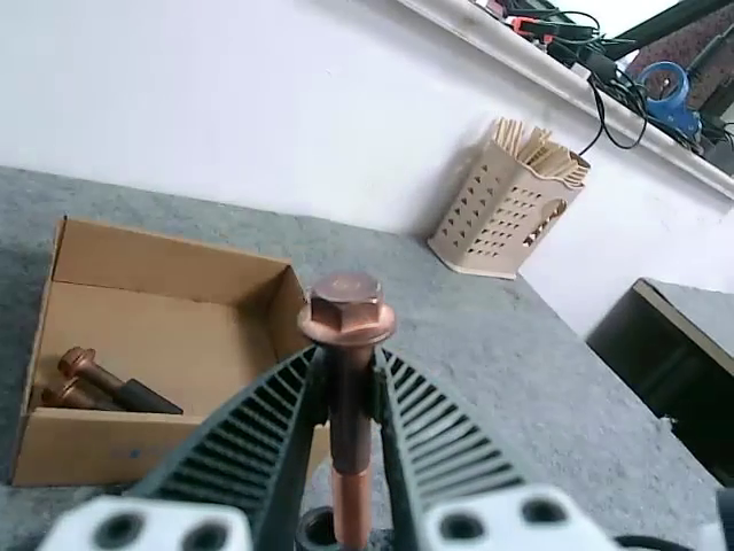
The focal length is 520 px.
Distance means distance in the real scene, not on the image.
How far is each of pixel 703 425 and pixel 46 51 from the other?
3.853 ft

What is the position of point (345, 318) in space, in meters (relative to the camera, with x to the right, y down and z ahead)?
(-0.004, 0.009, 0.112)

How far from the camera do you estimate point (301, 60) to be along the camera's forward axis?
1.476 ft

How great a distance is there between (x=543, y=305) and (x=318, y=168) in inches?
14.46

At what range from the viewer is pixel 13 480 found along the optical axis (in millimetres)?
229

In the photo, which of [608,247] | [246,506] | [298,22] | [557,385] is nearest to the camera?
[246,506]

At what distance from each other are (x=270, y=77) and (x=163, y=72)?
0.285ft

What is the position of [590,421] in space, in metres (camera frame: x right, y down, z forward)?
(0.222, 0.144, 0.515)

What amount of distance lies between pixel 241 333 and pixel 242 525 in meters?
0.32

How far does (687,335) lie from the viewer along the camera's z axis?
3.266 ft

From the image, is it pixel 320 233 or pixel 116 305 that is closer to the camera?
pixel 116 305

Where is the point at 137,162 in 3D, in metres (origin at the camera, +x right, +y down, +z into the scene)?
(-0.197, -0.098, 0.447)

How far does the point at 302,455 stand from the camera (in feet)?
0.34

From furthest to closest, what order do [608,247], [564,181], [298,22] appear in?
[608,247], [564,181], [298,22]

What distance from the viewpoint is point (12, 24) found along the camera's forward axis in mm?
344

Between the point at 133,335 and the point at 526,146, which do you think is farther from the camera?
the point at 526,146

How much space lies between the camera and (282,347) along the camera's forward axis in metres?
0.37

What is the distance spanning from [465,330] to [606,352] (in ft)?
2.41

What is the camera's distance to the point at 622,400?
586 millimetres

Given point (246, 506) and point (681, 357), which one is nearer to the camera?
point (246, 506)

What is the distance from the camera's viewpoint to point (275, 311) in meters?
0.39

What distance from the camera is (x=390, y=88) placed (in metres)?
0.51

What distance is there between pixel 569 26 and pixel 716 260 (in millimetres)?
821
